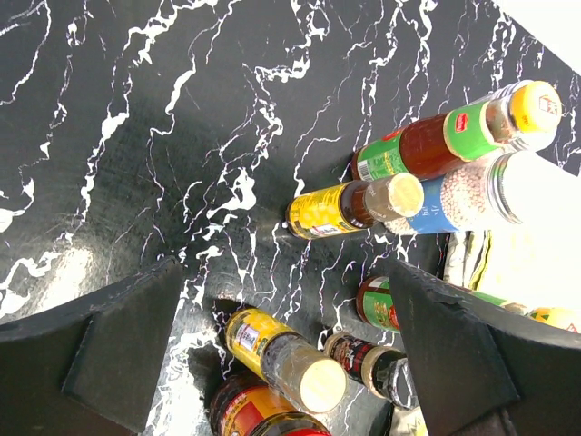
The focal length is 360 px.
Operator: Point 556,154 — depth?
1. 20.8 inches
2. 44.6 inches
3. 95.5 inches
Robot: 1. 20.8 inches
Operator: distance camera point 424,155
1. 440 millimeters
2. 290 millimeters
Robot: 2. 290 millimeters
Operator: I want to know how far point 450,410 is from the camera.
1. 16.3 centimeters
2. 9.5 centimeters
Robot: 2. 9.5 centimeters
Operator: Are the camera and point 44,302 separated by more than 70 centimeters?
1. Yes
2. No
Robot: 2. No
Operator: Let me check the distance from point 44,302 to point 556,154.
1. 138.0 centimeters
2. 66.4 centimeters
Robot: 2. 66.4 centimeters
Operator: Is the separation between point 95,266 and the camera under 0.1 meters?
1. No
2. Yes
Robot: 1. No
